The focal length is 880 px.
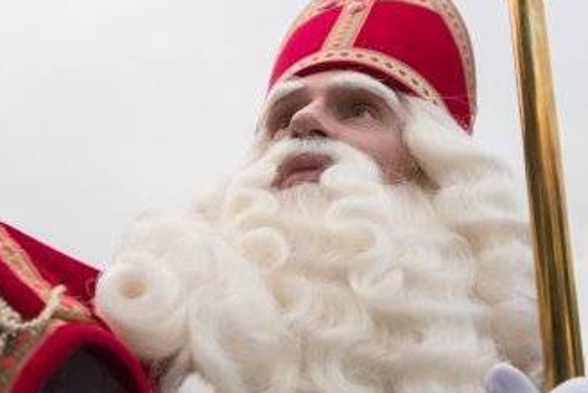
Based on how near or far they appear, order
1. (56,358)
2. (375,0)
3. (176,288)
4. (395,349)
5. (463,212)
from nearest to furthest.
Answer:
(56,358), (176,288), (395,349), (463,212), (375,0)

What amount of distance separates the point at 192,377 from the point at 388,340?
0.53 meters

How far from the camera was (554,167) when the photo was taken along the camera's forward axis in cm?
174

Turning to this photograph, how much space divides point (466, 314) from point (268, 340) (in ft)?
1.77

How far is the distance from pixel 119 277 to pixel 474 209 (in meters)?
1.04

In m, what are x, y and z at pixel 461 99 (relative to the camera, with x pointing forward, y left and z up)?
(2.68, -0.51, 0.29)

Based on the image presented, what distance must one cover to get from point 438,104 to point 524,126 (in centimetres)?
78

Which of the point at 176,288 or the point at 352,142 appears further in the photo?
the point at 352,142

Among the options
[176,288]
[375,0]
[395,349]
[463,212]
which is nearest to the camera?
[176,288]

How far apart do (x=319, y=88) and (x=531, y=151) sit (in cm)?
83

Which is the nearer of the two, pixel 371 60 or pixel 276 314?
pixel 276 314

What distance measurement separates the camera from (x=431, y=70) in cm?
261

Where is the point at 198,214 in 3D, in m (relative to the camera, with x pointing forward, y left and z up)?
(2.27, 0.25, -0.05)

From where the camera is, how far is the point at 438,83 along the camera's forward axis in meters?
2.61

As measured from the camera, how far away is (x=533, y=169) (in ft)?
5.70

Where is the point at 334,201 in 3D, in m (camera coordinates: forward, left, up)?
(2.07, -0.09, -0.01)

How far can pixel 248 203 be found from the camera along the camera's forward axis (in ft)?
6.85

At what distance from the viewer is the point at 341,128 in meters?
2.37

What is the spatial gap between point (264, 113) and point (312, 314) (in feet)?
2.86

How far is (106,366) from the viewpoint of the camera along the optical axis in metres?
1.32

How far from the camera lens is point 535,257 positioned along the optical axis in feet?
5.61

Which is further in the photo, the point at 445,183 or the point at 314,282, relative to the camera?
the point at 445,183

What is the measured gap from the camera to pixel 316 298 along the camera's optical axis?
1855 mm
